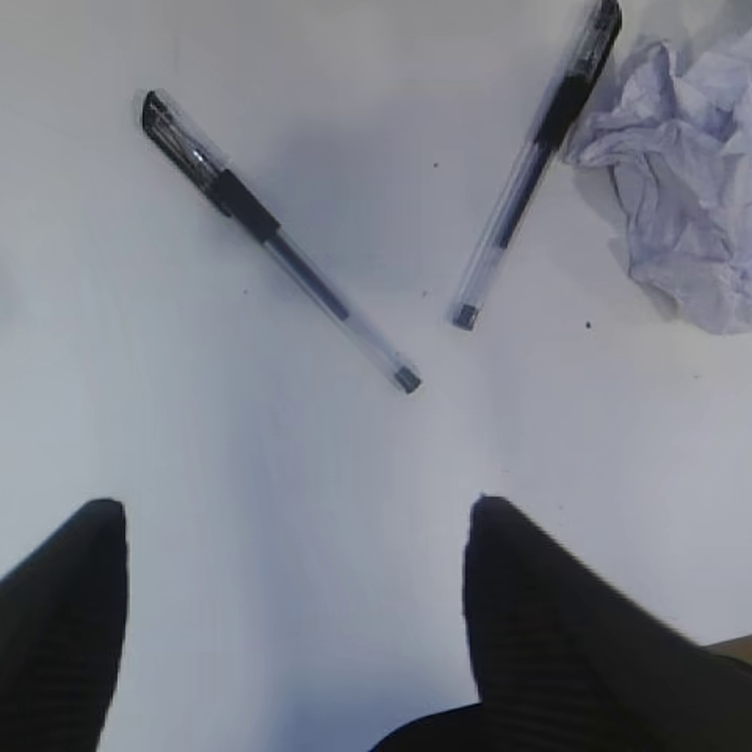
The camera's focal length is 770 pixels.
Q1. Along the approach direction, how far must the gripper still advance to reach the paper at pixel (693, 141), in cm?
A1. 19 centimeters more.

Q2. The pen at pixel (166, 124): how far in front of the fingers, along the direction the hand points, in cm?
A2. 20 centimeters more.

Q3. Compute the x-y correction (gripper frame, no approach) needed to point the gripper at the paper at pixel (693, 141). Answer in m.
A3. Go 0.14 meters right and 0.04 meters up.

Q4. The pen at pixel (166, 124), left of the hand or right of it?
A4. Confirmed: left.

